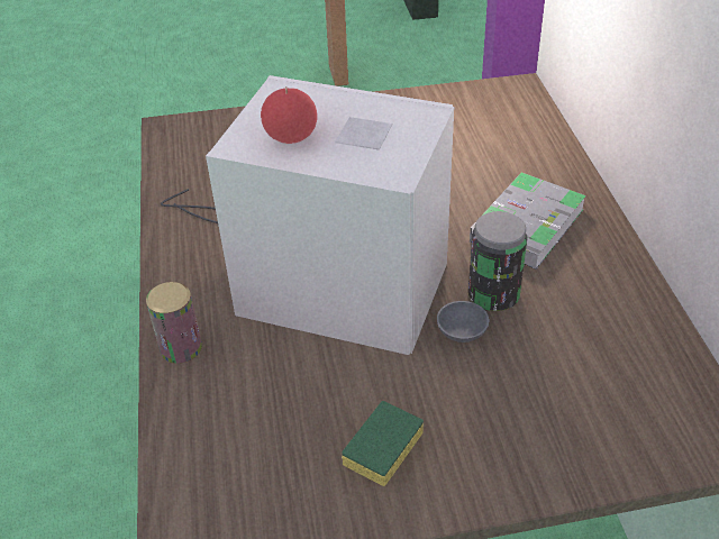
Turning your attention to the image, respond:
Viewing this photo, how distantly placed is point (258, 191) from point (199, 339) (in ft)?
0.93

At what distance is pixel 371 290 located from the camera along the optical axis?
1329 millimetres

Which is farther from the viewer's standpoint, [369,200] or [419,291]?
[419,291]

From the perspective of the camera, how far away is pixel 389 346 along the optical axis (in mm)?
1401

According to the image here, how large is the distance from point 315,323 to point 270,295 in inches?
3.35

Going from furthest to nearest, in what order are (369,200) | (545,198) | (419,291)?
(545,198) → (419,291) → (369,200)

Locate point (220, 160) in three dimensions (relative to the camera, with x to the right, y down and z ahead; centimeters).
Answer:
(-19.6, -15.5, 125.2)

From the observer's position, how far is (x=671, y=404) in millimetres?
1308

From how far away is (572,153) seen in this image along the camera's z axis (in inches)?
70.30

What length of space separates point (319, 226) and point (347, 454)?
326 mm

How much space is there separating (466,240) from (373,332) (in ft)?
1.01

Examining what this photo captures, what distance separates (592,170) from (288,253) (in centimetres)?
72.4

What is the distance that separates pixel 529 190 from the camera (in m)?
1.65

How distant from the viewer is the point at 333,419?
1312 mm

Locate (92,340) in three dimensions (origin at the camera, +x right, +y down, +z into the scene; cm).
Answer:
(-70.3, 18.8, 235.5)

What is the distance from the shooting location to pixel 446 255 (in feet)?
5.03

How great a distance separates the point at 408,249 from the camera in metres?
1.25

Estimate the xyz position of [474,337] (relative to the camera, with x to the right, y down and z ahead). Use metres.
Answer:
(0.182, 0.107, 1.387)

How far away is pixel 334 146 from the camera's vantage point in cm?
126.6

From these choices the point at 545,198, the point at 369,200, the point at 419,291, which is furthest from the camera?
the point at 545,198

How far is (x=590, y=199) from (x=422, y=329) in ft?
1.55

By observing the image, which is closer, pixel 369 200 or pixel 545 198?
pixel 369 200
